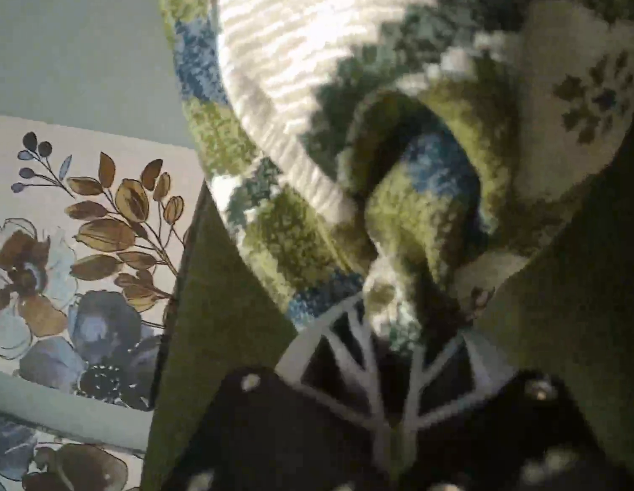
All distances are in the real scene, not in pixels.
the spot at pixel (9, 175) / the spot at pixel (388, 276) distance = 1.23 metres.
sensor-to-spot at pixel (9, 175) distance = 1.02 metres.
viewer distance to the spot at pixel (214, 271) = 0.63 metres.
the spot at pixel (170, 300) observed depth = 0.97 metres.
the spot at pixel (170, 300)–the spot at pixel (55, 447) distance = 0.42 metres.
the spot at pixel (388, 276)/the spot at pixel (55, 447) closer to camera = The spot at pixel (388, 276).
the spot at pixel (405, 321) range from camera = 0.09 metres.
